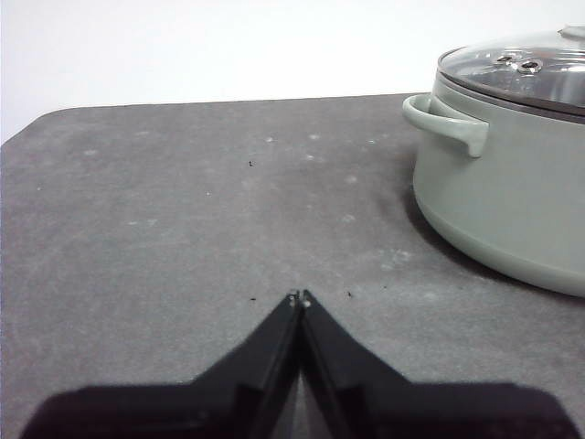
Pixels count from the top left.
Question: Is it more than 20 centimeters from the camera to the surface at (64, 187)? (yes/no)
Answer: yes

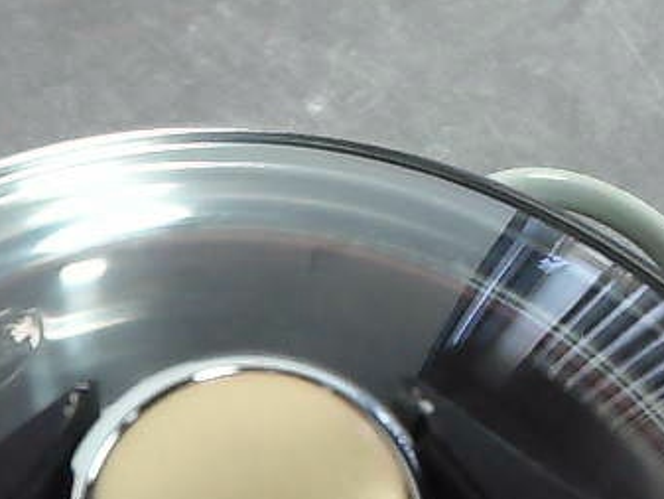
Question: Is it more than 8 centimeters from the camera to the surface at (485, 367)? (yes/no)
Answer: yes

